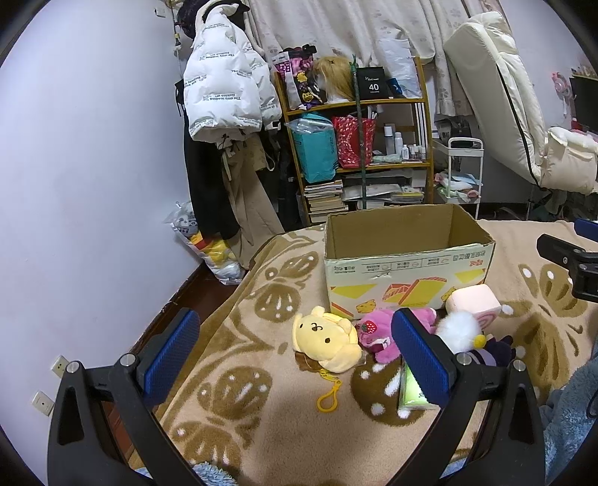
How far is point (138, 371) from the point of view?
0.06 m

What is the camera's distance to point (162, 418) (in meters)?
0.22

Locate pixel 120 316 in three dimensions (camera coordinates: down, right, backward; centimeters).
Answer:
(31.3, -76.0, -75.0)

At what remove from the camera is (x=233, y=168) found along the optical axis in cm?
98.0

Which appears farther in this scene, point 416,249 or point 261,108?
point 261,108

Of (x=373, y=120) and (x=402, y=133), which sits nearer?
(x=373, y=120)

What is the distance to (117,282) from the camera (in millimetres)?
754

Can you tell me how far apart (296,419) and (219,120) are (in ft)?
2.55

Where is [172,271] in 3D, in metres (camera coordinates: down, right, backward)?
(0.146, -0.638, -1.064)

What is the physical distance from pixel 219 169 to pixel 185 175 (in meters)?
0.31

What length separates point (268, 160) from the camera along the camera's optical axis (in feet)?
3.78

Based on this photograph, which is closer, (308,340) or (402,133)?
(308,340)

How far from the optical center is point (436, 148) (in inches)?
36.14

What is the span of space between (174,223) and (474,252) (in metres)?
1.09

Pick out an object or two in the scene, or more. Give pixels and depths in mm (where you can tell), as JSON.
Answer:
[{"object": "open cardboard box", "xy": [407, 258], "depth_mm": 253}, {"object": "yellow plush", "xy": [327, 342], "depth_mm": 251}, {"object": "wall", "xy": [93, 224]}, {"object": "cluttered wooden shelf", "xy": [359, 157], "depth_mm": 1009}, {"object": "pink strawberry plush", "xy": [378, 335], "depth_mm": 253}, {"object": "pink swirl-roll cushion", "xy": [473, 301], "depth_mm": 236}]

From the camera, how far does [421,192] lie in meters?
1.07

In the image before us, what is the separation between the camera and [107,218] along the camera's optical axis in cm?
71.8

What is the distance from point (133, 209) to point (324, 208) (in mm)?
931
